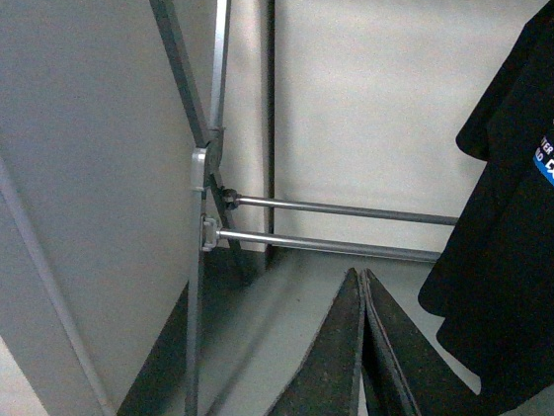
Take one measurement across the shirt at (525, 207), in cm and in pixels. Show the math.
Physical span: about 61.6 cm
Edge pixels: (525, 26), (525, 399)
Apparent span = 399 - 26 = 373 px
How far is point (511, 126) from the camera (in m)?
0.663
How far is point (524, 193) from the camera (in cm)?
63.6
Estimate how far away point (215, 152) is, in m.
0.990
